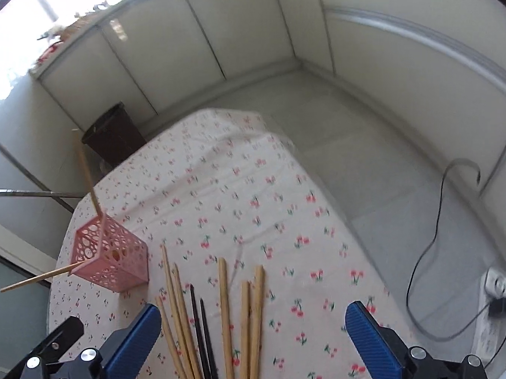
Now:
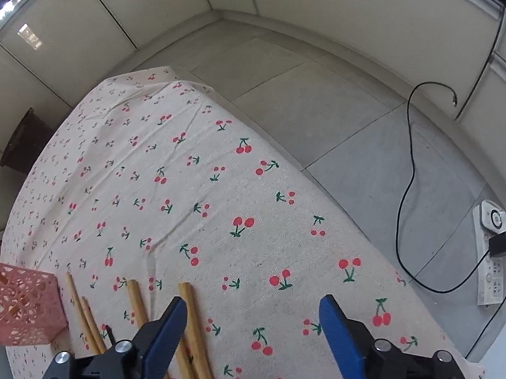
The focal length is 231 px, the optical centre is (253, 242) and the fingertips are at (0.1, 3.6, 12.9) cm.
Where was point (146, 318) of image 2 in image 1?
[226, 284]
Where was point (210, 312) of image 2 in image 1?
[271, 286]
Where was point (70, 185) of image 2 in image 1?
[176, 186]
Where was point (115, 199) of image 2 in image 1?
[217, 206]
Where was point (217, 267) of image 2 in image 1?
[281, 261]
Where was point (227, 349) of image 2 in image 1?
[275, 310]
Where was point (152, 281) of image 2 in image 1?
[237, 262]
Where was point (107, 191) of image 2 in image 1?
[211, 199]
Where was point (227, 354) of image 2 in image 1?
[274, 313]
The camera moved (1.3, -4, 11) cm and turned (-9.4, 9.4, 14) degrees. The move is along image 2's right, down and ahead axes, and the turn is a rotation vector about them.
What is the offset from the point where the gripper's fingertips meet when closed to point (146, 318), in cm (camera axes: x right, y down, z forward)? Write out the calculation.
Match in image 1: (226, 284)
Lens distortion: too large to triangulate
Depth ≈ 15.4 cm
Right of the camera ≈ -8.1 cm
Down from the camera ≈ 5.7 cm
From the fingertips = (right, down, depth) - fingertips = (-8.1, 5.7, 15.4) - (0.1, 3.6, 12.9) = (-8.2, 2.1, 2.5) cm
Between the fingers? no
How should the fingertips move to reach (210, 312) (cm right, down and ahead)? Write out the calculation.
Match in image 1: (271, 286)
Lens distortion: small
With the camera's turn undone = (271, 286) rotated by (9.4, -9.4, -14) degrees = (239, 247)
Parallax in y = 247 - 312 = -65 px
Pixels from centre = 247 - 242 = 5 px
Depth = (focal length * move down - pixels from centre * move ahead) / parallax = (231 * (-4) - 5 * 11) / (-65) = (-924 - 55) / (-65) = -979 / (-65) = 15.1 cm
Right of the camera ≈ -3.0 cm
Down from the camera ≈ 4.8 cm
From the fingertips = (right, down, depth) - fingertips = (-3.0, 4.8, 15.1) - (0.1, 3.6, 12.9) = (-3.1, 1.2, 2.2) cm
Between the fingers? no
